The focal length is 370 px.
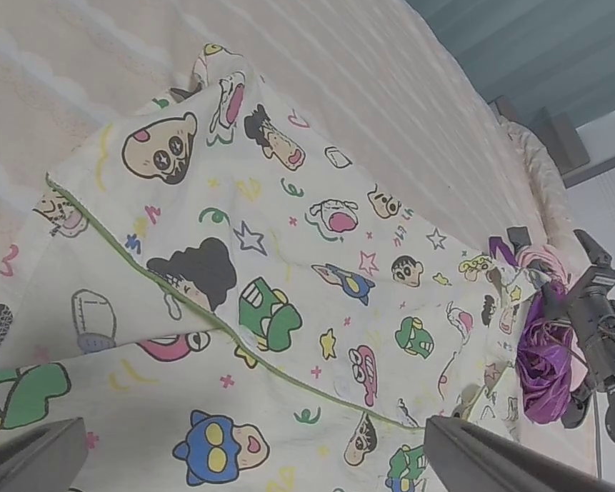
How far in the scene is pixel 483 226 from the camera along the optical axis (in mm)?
648

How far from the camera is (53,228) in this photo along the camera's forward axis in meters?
0.156

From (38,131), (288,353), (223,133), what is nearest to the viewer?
(38,131)

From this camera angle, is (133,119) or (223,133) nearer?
(133,119)

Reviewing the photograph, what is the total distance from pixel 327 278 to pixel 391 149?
0.838 ft

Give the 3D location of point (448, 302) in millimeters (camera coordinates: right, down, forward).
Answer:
(168, 66, 430)

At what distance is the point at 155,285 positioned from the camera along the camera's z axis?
0.184m

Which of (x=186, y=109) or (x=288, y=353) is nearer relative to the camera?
(x=186, y=109)

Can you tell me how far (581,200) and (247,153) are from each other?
1.680 m

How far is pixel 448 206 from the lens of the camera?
1.805ft

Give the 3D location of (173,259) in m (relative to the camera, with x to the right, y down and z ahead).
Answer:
(-0.073, 0.008, 0.194)

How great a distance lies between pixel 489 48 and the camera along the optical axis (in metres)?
1.353

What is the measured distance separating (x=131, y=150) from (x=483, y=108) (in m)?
1.167

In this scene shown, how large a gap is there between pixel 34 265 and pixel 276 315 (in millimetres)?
143

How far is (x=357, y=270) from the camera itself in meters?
0.323

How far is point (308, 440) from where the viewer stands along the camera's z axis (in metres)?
0.219

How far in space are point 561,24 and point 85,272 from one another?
1781 millimetres

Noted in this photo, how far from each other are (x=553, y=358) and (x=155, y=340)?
1.991 feet

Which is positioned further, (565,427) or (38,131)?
(565,427)

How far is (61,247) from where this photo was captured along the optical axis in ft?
0.513

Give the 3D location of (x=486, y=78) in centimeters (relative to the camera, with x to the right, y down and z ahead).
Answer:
(79.3, -71.2, 146.6)

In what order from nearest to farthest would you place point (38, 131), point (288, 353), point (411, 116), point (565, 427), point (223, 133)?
point (38, 131) → point (288, 353) → point (223, 133) → point (411, 116) → point (565, 427)

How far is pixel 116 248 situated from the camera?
0.175m
